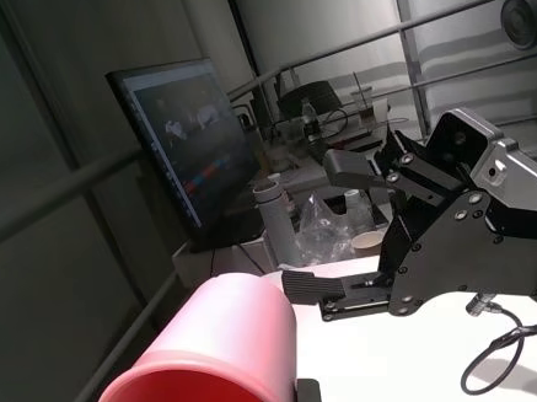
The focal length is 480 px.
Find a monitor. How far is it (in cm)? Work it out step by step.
Position in the image: (180, 113)
Opposite edges: (156, 66), (229, 203)
Apparent size = √((229 − 156)² + (203 − 66)²) = 155 px
Actual size ≈ 37.2 cm
Depth = focal length × actual size / apparent size = 480 × 37.2 / 155 = 115.2 cm
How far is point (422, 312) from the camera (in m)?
0.57
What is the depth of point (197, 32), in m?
2.51
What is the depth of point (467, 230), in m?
0.23
